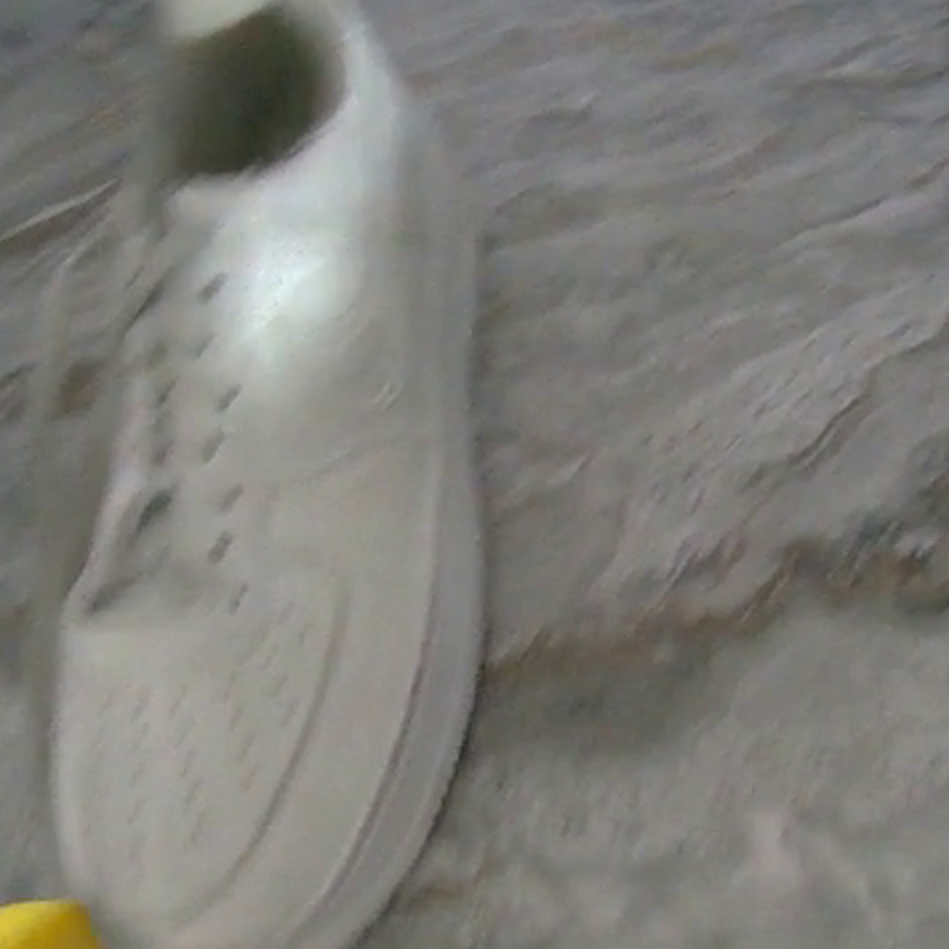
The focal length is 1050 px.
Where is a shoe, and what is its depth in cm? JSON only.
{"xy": [267, 630], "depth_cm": 25.2}
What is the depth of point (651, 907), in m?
0.26
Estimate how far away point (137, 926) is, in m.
0.23
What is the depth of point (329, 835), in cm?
25.1
